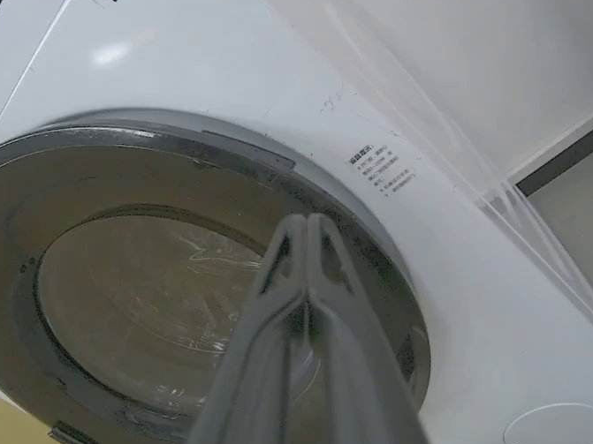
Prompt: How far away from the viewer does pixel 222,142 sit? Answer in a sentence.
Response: Its depth is about 30.6 centimeters.

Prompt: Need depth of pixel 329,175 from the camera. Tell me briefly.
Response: 34.4 centimeters.

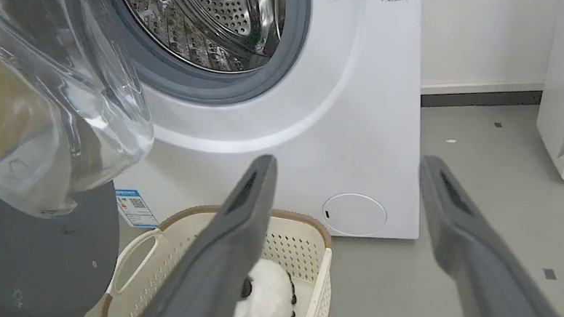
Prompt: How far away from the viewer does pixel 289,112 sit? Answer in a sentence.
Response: Its depth is about 54.0 centimeters.

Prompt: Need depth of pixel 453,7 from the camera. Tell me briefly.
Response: 81.2 centimeters.

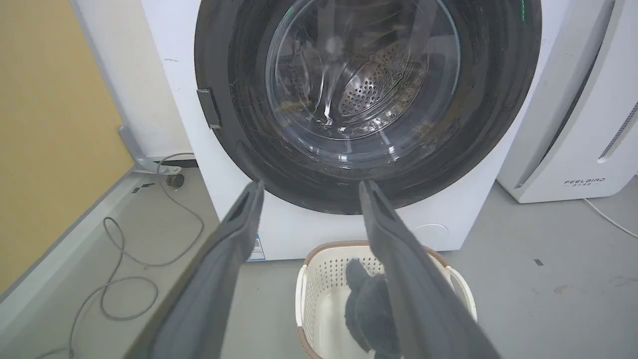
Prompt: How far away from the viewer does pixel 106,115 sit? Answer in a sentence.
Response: Its depth is about 86.7 centimeters.

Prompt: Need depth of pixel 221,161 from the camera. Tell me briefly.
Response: 46.8 centimeters.

